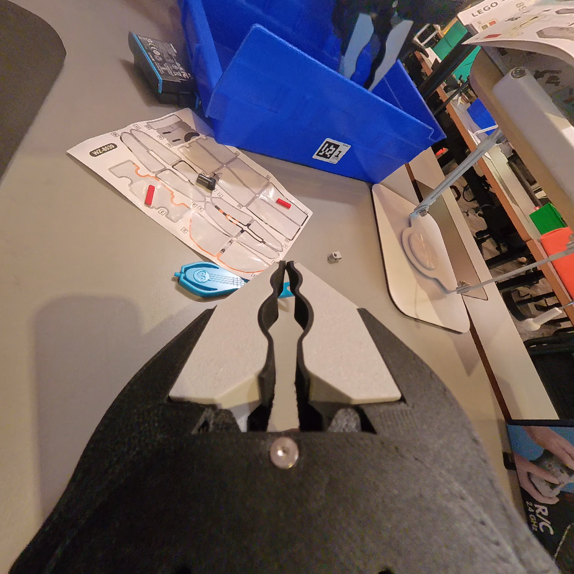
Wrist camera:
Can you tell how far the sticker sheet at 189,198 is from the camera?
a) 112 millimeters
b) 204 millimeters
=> b
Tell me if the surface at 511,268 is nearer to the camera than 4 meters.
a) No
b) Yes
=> b
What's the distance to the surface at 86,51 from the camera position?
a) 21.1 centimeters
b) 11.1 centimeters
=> a
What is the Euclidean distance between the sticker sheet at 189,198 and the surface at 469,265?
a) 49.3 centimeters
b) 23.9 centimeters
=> a
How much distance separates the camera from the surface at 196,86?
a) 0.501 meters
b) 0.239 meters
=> b
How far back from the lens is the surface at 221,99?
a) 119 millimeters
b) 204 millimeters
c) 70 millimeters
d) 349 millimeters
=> b
